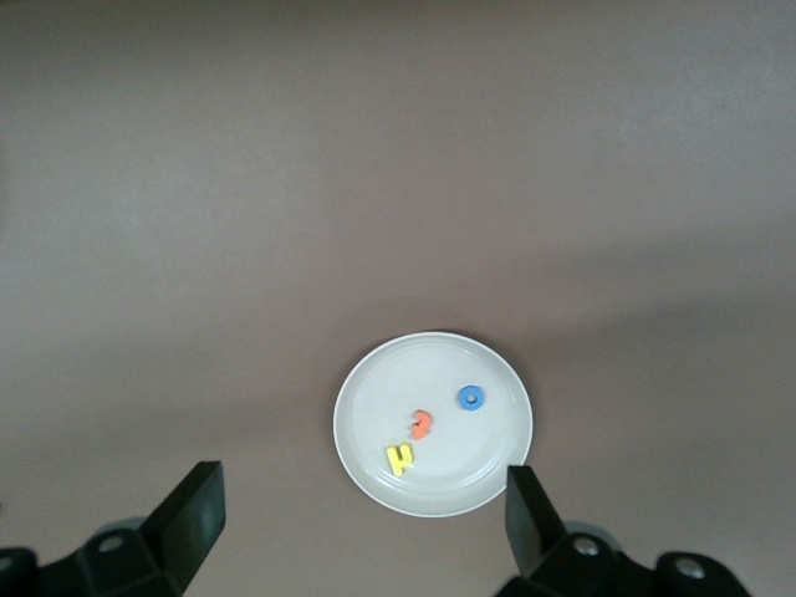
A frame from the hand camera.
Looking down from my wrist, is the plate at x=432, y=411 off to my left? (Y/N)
N.
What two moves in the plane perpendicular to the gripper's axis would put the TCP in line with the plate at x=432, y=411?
Right: 46 mm / down: 92 mm.
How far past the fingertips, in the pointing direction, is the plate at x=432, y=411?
323 mm.
